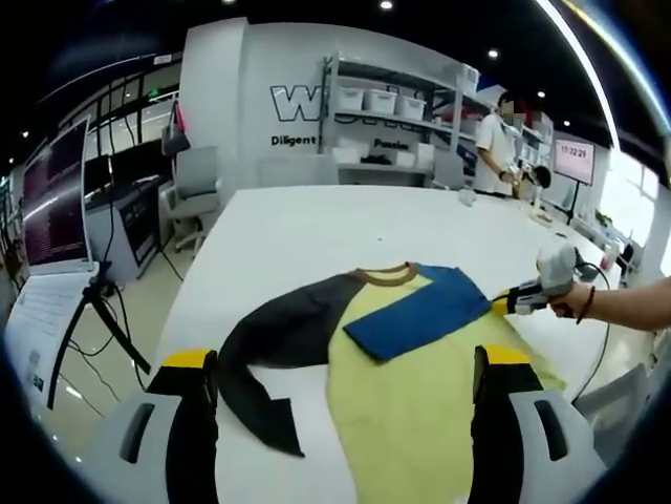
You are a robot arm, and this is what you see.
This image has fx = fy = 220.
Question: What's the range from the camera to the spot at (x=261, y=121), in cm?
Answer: 215.1

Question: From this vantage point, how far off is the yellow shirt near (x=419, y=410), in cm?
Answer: 21.1

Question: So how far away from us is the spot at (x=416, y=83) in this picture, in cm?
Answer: 207.5

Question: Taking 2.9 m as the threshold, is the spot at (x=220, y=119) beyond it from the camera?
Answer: No.

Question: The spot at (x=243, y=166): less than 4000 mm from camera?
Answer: Yes.

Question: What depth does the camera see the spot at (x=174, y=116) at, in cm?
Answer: 148.4

